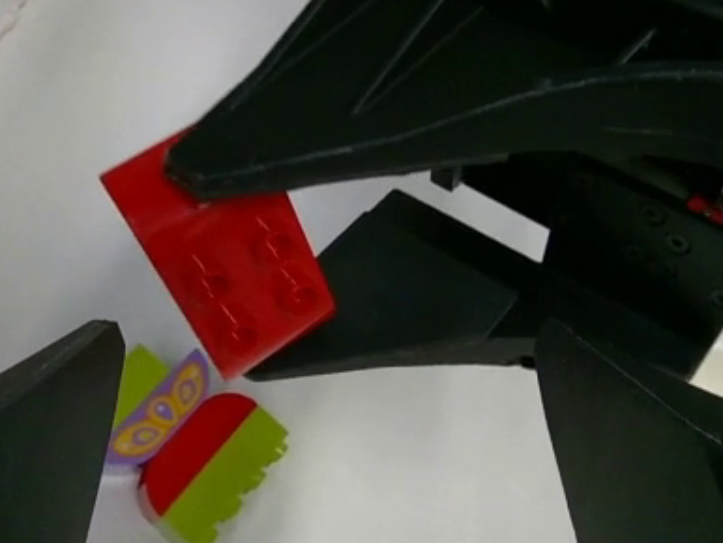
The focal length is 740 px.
1. is the red-and-lime brick located at column 212, row 467 farther from the camera than the held red brick located at column 220, row 274 or closer? one word please
Answer in JSON.
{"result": "farther"}
2. Quick check: is the held red brick located at column 220, row 274 within 4.4cm of the gripper's aim line? Answer in JSON.
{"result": true}
3. Quick one: in the image, is the held red brick located at column 220, row 274 down or up from the red-and-lime brick located at column 212, row 467? Answer in JSON.
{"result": "up"}
4. State which way the red-and-lime brick located at column 212, row 467 must move sideways for it to be horizontally centred in the photo. Answer in JSON.
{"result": "right"}
